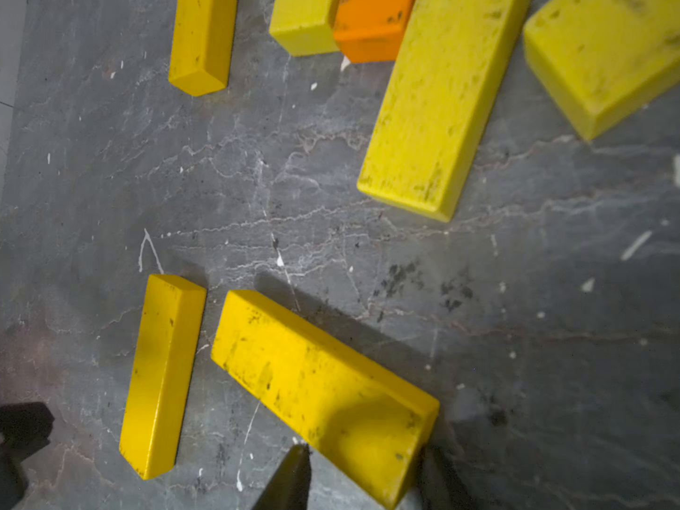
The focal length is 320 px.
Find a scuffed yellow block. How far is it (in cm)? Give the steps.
Location: (205, 65)
Endpoints: (172, 42), (232, 49)
Size in the image = sqrt((232 - 172)^2 + (49 - 42)^2) = 60 px
Real size ≈ 2.9 cm
Distance from the camera = focal length * real size / size in the image = 320 * 2.9 / 60 = 15.5 cm
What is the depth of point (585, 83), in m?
0.07
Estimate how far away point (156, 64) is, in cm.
19.5
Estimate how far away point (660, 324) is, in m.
0.07
